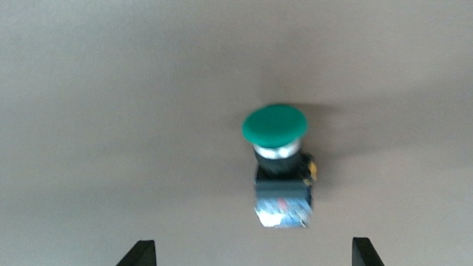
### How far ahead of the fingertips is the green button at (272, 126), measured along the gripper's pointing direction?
3.1 cm forward.

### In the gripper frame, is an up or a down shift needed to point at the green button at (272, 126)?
Up.

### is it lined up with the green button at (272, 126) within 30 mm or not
no

